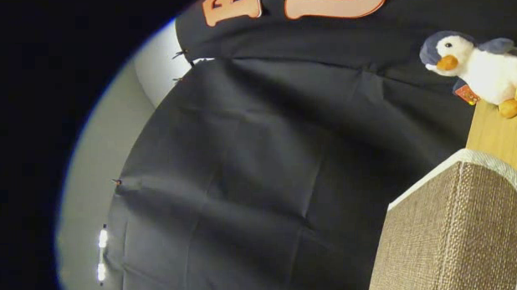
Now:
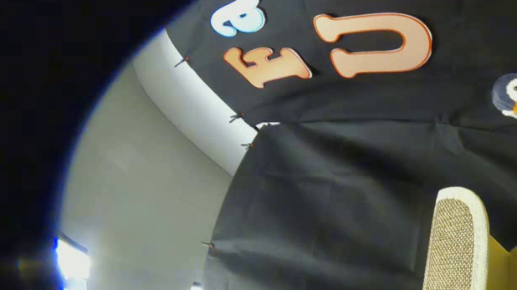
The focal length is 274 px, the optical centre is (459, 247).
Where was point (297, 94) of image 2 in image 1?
[240, 31]
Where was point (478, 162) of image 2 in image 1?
[395, 115]
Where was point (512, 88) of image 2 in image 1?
[444, 44]
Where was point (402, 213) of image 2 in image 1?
[304, 156]
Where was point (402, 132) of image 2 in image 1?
[326, 75]
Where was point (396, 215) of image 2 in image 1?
[298, 157]
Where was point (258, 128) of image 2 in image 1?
[193, 63]
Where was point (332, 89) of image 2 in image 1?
[273, 29]
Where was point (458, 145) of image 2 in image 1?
[379, 96]
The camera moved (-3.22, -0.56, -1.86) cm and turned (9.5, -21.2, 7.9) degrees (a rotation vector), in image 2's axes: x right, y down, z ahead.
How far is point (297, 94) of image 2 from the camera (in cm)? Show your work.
Match in image 1: (240, 31)
Lens distortion: too large to triangulate
Estimated depth ≈ 78.4 cm
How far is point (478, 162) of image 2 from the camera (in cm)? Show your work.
Match in image 1: (395, 115)
Lens distortion: too large to triangulate
Estimated depth ≈ 96.0 cm
